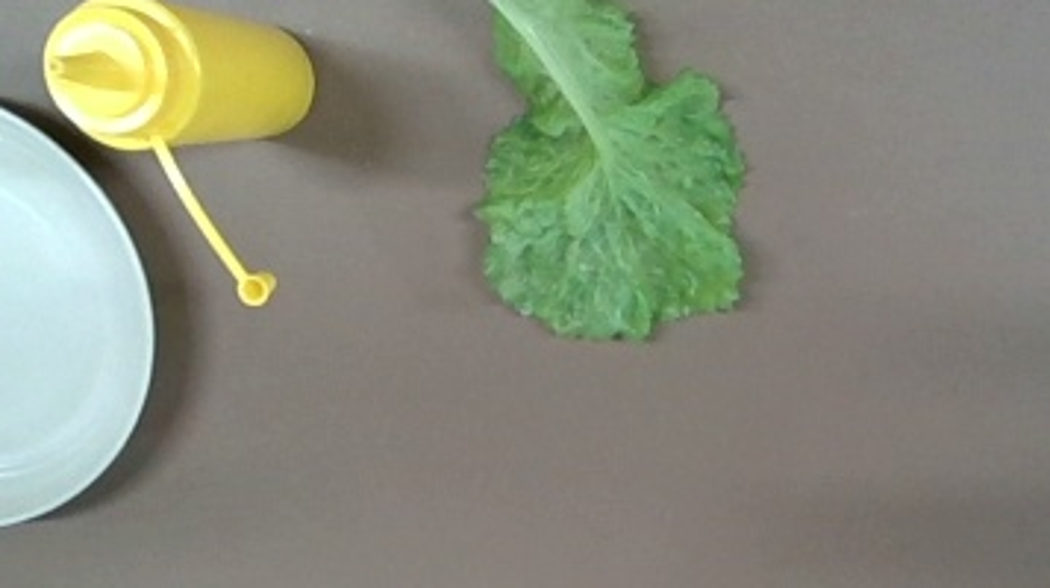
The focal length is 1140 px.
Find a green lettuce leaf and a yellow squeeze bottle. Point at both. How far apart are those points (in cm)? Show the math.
Green lettuce leaf: pixel (613, 183), depth ≈ 47.1 cm
Yellow squeeze bottle: pixel (154, 74), depth ≈ 34.2 cm
Gap across the image ≈ 13.9 cm
Depth gap = 47.1 - 34.2 = 12.9 cm
Straight-line distance = √(gap across the image² + depth gap²) = √(13.9² + 12.9²) = 19.0 cm
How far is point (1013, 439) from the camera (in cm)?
51.4
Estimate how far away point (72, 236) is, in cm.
49.5
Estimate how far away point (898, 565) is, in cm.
53.0
